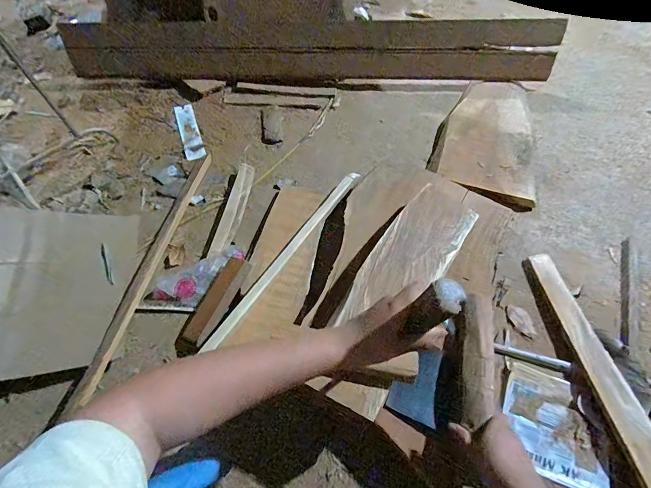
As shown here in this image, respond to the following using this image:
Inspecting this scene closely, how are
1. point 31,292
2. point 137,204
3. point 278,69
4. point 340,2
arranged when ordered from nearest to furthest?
1. point 31,292
2. point 137,204
3. point 340,2
4. point 278,69

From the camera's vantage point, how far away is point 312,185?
87.0cm

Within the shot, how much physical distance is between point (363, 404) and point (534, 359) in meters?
0.367

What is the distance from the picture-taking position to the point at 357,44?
1.031 metres

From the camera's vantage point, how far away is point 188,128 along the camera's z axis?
0.983m

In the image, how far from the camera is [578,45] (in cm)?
117.3

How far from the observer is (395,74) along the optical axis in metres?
1.080

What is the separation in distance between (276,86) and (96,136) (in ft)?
1.775

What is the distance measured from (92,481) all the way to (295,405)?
0.440m

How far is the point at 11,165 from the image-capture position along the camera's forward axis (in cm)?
86.1

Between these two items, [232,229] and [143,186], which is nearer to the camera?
[232,229]

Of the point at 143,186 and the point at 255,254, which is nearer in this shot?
the point at 255,254

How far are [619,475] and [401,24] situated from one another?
1.124m

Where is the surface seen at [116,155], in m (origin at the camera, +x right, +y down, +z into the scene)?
(-0.575, -0.244, 0.950)

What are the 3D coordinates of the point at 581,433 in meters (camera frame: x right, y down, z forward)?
(0.433, 0.320, 0.584)

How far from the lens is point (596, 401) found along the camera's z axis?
1.926ft

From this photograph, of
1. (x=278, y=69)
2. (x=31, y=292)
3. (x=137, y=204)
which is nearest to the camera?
(x=31, y=292)

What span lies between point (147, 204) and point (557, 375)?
958 mm

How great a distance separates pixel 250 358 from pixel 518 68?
1156 millimetres

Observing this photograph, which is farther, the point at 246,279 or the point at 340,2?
the point at 340,2

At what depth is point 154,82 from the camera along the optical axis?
42.97 inches

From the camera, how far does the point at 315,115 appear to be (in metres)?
1.005

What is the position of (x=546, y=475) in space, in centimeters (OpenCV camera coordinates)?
(35.6, 37.3, 55.7)
